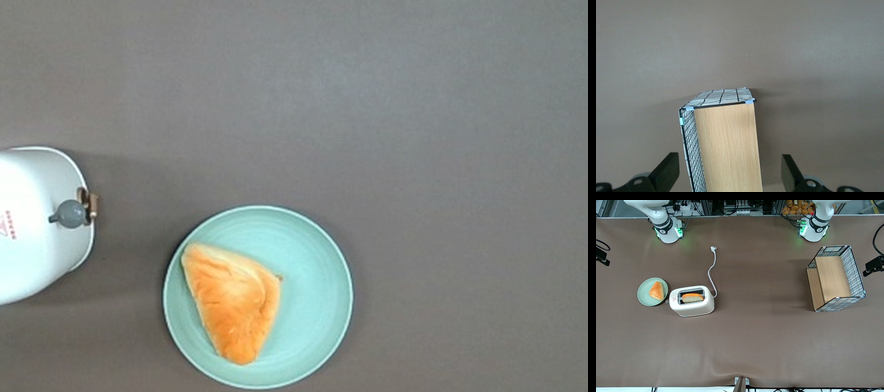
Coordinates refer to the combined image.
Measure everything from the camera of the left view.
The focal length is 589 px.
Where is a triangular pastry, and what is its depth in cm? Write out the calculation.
Position in the image: (233, 300)
Endpoints: (187, 283), (272, 325)
Span in the image = sqrt((272 - 187)^2 + (325 - 283)^2) = 95 px
Actual span ≈ 10.1 cm
Depth = focal length * actual span / span in the image = 589 * 10.1 / 95 = 62.6 cm
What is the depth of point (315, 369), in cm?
63.5
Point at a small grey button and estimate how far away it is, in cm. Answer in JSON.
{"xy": [72, 212], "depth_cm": 49.5}
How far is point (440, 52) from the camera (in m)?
0.604
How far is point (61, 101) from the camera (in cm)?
61.9
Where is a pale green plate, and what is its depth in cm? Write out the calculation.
Position in the image: (315, 326)
Endpoints: (163, 297), (354, 297)
Span in the image = 354 - 163 = 191 px
Actual span ≈ 20.3 cm
Depth = focal length * actual span / span in the image = 589 * 20.3 / 191 = 62.6 cm
